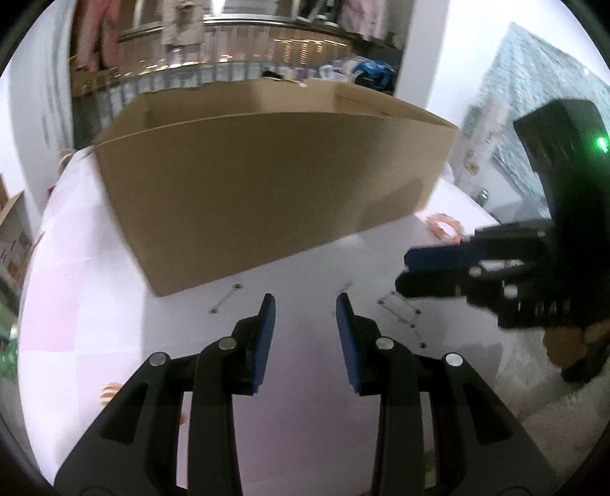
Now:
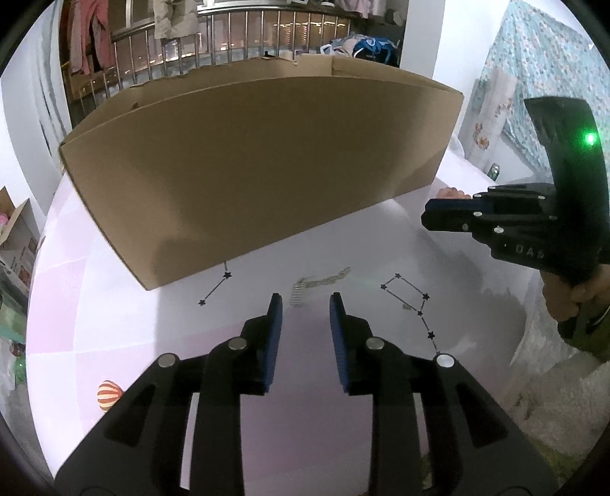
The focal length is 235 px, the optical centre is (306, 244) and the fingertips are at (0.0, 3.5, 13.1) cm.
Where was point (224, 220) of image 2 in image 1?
[240, 235]
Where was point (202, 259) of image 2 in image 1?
[213, 269]
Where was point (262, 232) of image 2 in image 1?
[272, 249]
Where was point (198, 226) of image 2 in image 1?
[212, 238]
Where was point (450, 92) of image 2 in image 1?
[445, 127]
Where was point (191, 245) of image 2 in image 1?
[204, 255]
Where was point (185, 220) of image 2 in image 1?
[200, 231]
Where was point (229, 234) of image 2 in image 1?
[242, 248]
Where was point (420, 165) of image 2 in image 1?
[414, 193]
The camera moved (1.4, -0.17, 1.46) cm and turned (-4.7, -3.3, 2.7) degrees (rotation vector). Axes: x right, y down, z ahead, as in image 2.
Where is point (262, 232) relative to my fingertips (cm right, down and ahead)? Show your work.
Match in image 1: (272, 249)
Lens distortion: small
With the camera's turn undone = (272, 249) rotated by (4.7, 3.3, -2.7) degrees = (286, 231)
Parallax in x = 286 - 262 = 24 px
Pixels from centre = 286 - 306 = -20 px
Depth = (focal length * move right - pixels from centre * move ahead) / parallax = (235 * 1.4 - (-20) * 1.46) / 24 = (329 - (-29.2)) / 24 = 358.2 / 24 = 14.9 cm
Right of the camera = (x - centre x) * depth / focal length = (262 - 306) * 14.9 / 235 = -2.8 cm
Down from the camera = (y - centre y) * depth / focal length = (232 - 244) * 14.9 / 235 = -0.8 cm
From the fingertips = (right, down, depth) - fingertips = (-2.8, -0.8, 14.9) - (0.0, 3.5, 13.1) = (-2.8, -4.3, 1.8) cm
Between the fingers? no
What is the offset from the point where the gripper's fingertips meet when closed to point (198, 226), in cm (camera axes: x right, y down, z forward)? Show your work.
Match in image 1: (212, 238)
Lens distortion: too large to triangulate
Depth by eye: about 12.1 cm
Right of the camera: about -6.0 cm
Down from the camera: about -1.0 cm
From the fingertips = (right, down, depth) - fingertips = (-6.0, -1.0, 12.1) - (0.0, 3.5, 13.1) = (-6.0, -4.5, -1.0) cm
Between the fingers? no
